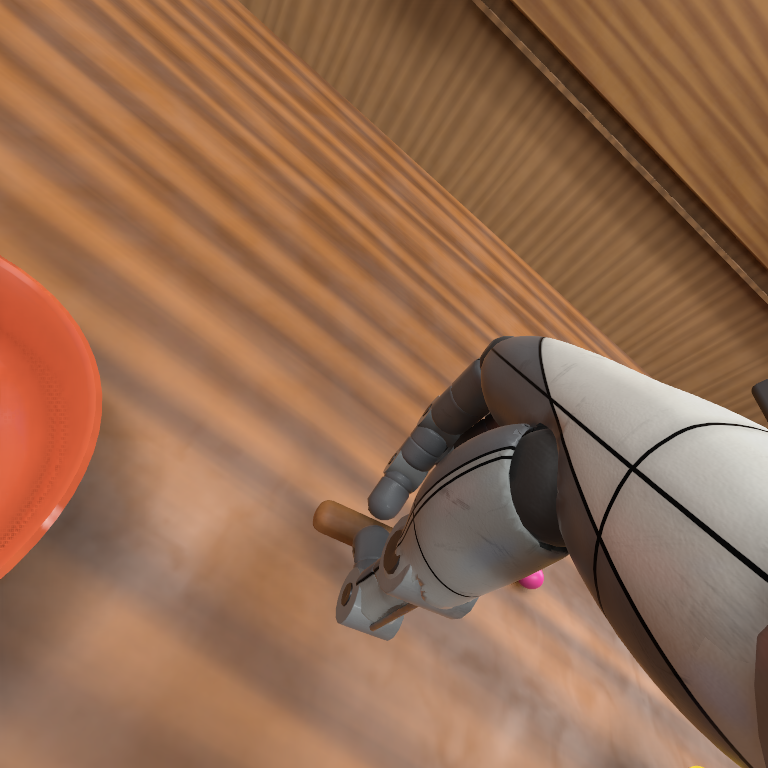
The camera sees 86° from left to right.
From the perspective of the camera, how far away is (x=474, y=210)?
4.311 ft

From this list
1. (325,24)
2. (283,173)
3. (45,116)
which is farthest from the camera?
(325,24)

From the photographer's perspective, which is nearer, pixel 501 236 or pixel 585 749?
pixel 585 749

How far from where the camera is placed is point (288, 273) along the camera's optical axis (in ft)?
1.043

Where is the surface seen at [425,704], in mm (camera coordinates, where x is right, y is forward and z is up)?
(21, 203, -159)

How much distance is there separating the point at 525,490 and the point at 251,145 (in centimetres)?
41.9

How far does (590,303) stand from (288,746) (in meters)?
1.475

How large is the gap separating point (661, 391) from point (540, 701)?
0.252m

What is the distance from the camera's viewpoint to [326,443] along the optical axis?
25.3 cm

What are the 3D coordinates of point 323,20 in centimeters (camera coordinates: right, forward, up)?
(-16.7, 113.7, 100.6)

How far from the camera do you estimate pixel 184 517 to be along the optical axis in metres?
0.188

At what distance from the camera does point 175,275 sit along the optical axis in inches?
10.11

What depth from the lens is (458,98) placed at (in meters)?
1.149

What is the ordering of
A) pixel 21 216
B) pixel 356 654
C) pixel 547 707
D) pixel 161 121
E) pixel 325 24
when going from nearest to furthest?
pixel 356 654 < pixel 21 216 < pixel 547 707 < pixel 161 121 < pixel 325 24

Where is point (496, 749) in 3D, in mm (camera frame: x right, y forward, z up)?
(58, 211, -188)

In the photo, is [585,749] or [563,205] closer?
[585,749]

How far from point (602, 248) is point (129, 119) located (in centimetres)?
130.6

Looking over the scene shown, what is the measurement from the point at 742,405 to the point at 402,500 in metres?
1.757

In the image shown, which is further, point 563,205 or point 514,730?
point 563,205

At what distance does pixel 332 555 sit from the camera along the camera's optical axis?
0.713 ft

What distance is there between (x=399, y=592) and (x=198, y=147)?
14.73 inches

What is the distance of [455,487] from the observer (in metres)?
0.091

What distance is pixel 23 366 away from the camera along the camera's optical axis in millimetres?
161
